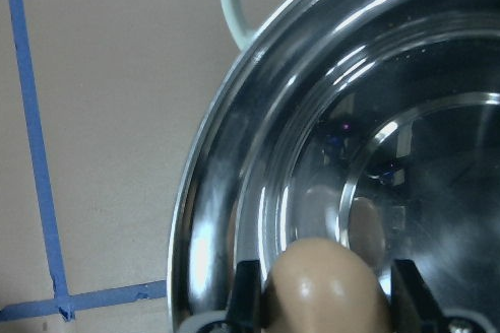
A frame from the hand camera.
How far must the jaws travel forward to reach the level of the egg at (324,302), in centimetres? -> approximately 2.0 cm
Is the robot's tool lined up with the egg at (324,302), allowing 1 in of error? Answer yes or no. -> yes
